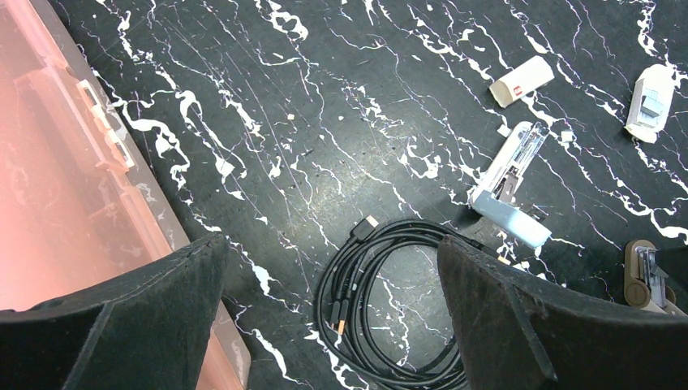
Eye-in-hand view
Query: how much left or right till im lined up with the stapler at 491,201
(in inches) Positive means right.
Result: 5.1
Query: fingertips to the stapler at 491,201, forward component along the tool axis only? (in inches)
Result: 4.0
